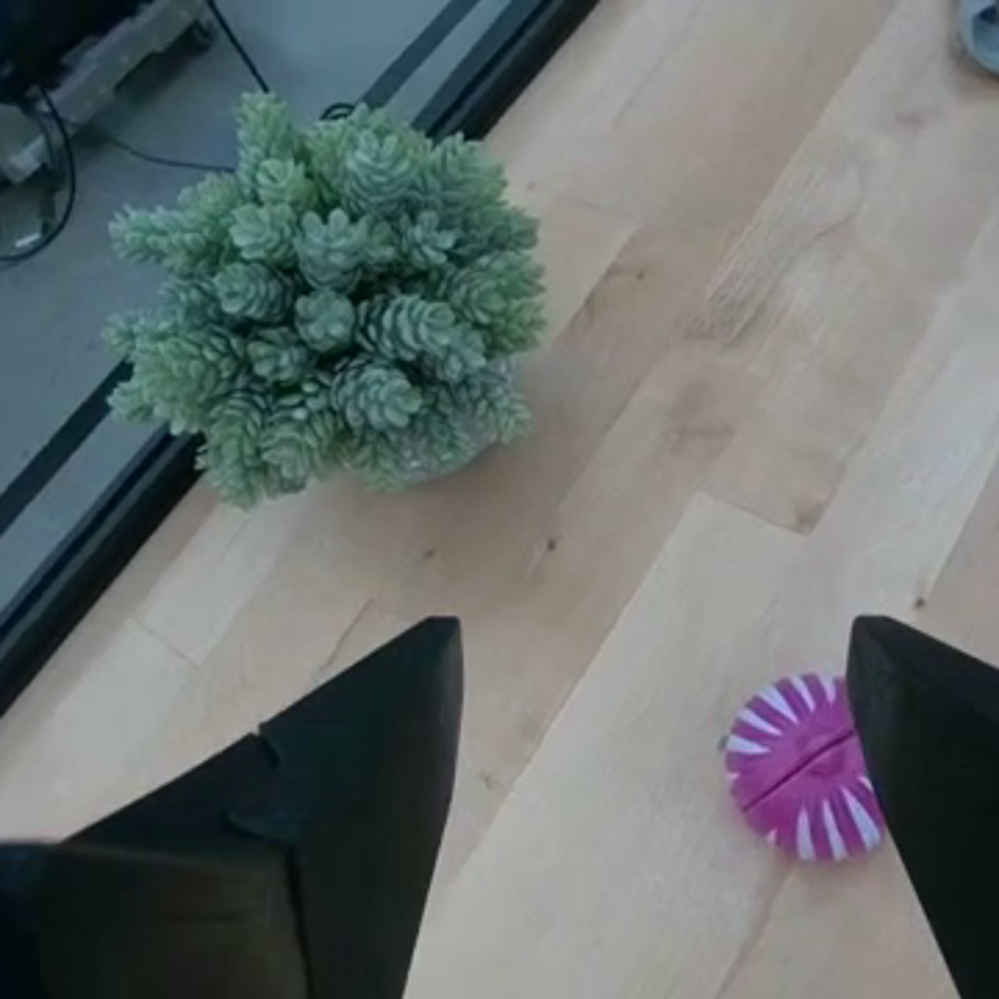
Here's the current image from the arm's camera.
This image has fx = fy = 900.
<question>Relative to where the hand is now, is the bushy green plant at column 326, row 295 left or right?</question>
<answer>Looks like left.</answer>
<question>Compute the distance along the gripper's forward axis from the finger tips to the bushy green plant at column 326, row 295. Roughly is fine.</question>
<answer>It's 18 centimeters.</answer>
